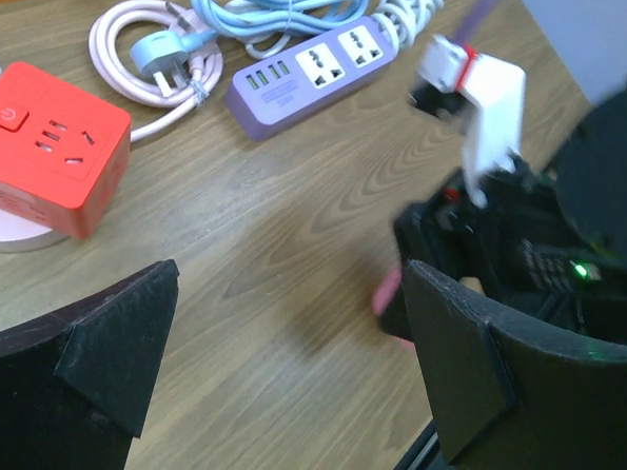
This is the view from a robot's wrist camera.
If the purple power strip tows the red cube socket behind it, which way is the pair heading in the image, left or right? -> Right.
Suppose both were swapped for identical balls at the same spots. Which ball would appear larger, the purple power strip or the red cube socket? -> The red cube socket.
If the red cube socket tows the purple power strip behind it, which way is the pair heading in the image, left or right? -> Left.
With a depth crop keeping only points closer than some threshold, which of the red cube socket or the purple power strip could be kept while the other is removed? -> The red cube socket.
